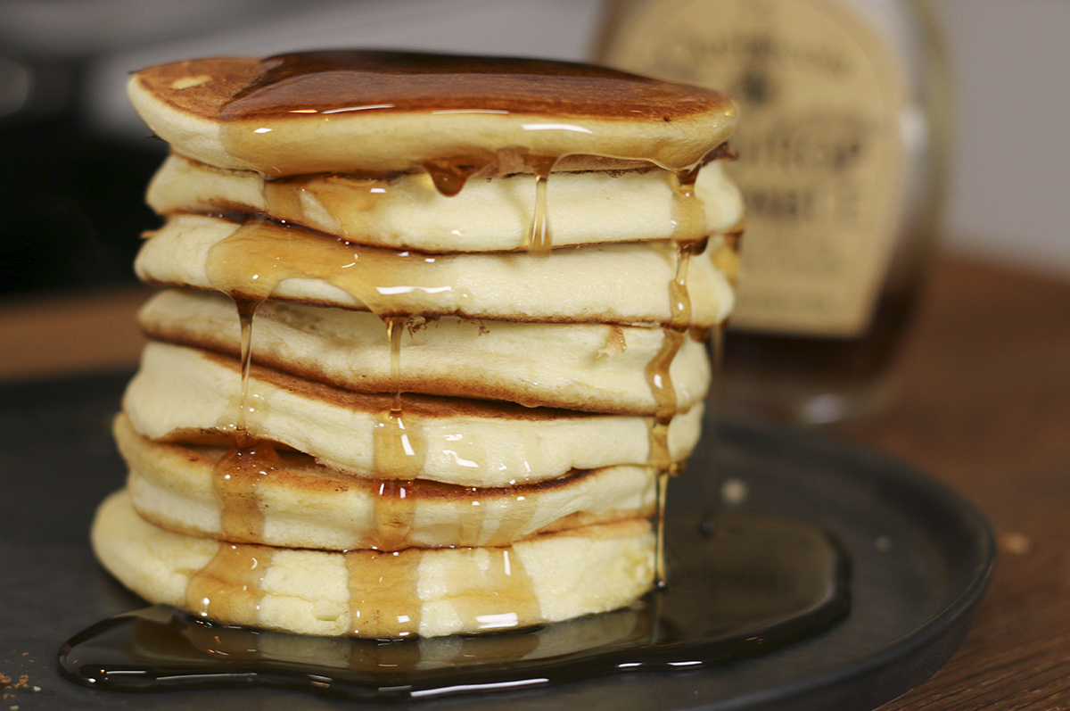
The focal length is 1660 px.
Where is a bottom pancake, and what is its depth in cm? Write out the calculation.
Pixel: (379, 581)
Edge pixels: (96, 555), (648, 584)
Apparent size = sqrt((648 - 96)^2 + (584 - 555)^2) = 553 px
Physical size: about 9.8 cm
Distance = focal length * physical size / apparent size = 1660 * 9.8 / 553 = 29.4 cm
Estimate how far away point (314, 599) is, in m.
0.290
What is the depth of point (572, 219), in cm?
28.5
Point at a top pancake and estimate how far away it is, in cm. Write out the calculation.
Pixel: (419, 115)
Edge pixels: (133, 102), (732, 119)
Apparent size = sqrt((732 - 133)^2 + (119 - 102)^2) = 599 px
Physical size: about 10.1 cm
Distance = focal length * physical size / apparent size = 1660 * 10.1 / 599 = 28.0 cm
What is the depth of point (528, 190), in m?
0.283
